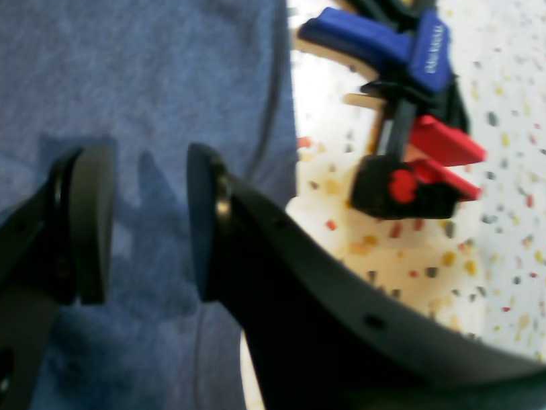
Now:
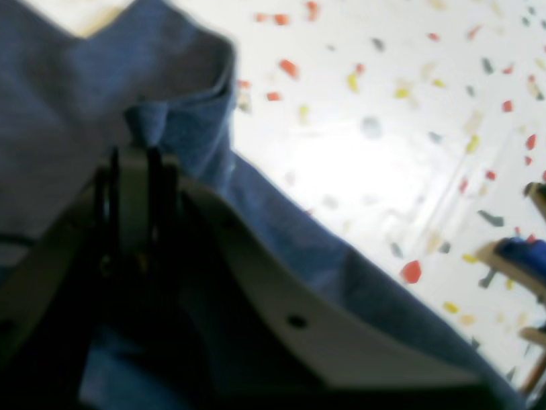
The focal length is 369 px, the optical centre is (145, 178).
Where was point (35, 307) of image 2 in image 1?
on the gripper
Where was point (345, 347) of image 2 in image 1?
on the gripper
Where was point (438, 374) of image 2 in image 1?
on the gripper
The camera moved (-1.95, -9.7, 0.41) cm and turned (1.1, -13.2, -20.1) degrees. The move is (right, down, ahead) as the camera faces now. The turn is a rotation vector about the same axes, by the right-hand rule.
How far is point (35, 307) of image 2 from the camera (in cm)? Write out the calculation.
In image 1: it moves with the camera, so can't triangulate
Depth ≈ 6.1 cm
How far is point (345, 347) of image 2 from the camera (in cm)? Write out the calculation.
In image 1: it moves with the camera, so can't triangulate
Depth ≈ 5.2 cm
